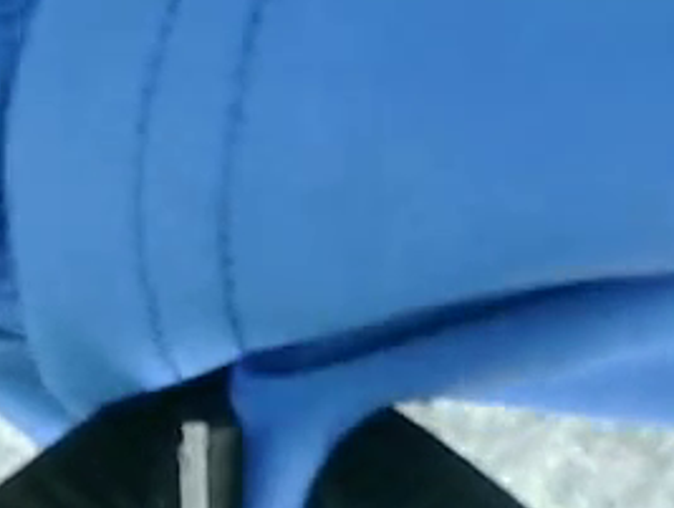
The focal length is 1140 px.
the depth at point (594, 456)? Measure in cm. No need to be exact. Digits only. 14
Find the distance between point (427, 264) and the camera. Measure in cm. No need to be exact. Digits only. 11
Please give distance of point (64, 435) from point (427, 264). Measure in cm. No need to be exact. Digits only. 4
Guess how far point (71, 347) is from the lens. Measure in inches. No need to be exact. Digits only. 4
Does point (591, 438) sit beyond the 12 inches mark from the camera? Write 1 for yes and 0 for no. 0
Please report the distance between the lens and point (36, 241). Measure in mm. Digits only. 101
